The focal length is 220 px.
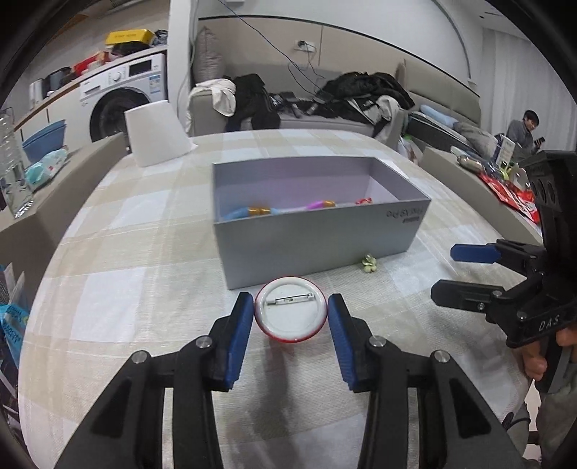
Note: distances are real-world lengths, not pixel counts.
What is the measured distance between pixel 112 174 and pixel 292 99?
109.0cm

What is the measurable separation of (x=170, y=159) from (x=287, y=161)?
0.284 m

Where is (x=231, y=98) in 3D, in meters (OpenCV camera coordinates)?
(-0.285, -0.737, 0.905)

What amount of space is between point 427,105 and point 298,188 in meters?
2.489

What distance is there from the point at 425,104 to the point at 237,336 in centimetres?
262.0

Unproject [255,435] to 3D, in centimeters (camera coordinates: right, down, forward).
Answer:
(-1.8, 10.5, 8.9)

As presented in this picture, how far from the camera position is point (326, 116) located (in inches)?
46.41

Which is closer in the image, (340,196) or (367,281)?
(367,281)

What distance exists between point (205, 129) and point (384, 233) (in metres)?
1.110

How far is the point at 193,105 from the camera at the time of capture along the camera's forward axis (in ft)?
2.836

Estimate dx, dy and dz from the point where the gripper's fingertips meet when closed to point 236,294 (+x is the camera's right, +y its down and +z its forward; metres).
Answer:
(-0.039, 0.001, 0.031)

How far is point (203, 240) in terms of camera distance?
203mm

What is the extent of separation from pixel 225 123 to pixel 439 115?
76.22 inches

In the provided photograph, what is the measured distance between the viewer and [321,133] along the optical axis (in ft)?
1.750

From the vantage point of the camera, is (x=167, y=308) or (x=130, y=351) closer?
(x=130, y=351)

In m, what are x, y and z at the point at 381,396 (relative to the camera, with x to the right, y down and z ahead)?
(0.027, 0.045, 0.051)

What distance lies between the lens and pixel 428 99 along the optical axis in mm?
1627

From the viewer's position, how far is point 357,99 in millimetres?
1186

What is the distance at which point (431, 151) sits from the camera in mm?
409

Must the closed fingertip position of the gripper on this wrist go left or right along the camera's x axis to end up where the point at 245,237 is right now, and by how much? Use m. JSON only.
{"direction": "left", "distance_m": 0.026}

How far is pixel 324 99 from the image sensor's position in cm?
115.0

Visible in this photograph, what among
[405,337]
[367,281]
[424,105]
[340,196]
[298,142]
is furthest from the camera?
[424,105]

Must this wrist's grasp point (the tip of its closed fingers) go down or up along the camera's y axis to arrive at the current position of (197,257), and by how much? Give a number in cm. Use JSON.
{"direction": "up", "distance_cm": 2.4}

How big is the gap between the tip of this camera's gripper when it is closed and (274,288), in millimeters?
13

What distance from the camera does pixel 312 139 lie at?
47.9 centimetres

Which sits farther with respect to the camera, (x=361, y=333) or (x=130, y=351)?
(x=130, y=351)

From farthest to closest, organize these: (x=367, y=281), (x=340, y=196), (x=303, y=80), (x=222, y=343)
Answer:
(x=303, y=80), (x=340, y=196), (x=367, y=281), (x=222, y=343)
